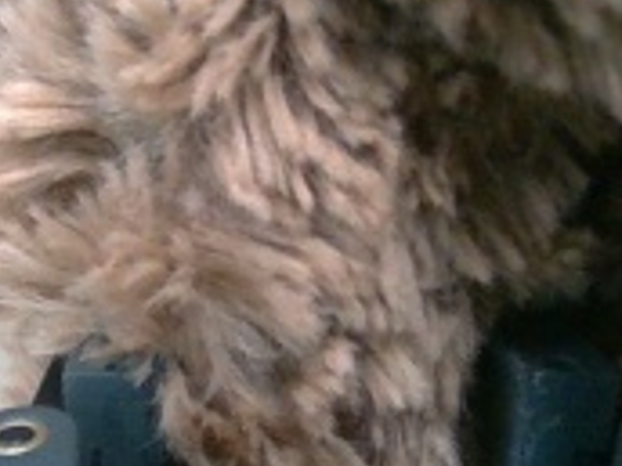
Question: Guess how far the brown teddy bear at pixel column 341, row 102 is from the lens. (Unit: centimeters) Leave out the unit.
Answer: 7.0

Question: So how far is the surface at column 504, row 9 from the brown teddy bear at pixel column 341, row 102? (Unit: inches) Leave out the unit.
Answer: 0.6

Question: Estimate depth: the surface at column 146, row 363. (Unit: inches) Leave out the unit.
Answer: 3.0

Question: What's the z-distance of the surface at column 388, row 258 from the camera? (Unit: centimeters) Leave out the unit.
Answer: 7.2

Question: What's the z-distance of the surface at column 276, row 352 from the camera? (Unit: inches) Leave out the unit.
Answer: 2.9

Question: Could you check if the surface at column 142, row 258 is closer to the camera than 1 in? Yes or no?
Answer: no

